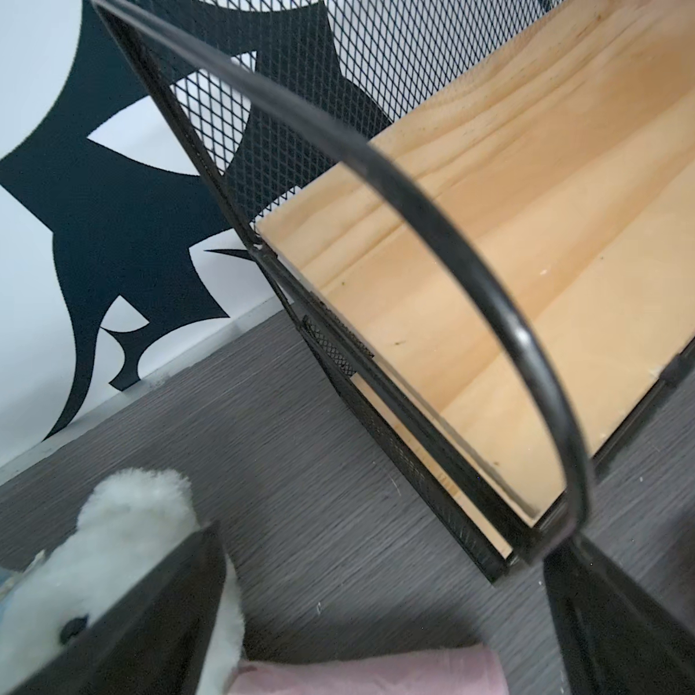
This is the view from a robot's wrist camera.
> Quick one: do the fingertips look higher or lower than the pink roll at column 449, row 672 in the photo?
higher
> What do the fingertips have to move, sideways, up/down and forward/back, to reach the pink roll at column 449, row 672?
right: 1.4 inches, down: 5.2 inches, forward: 1.4 inches
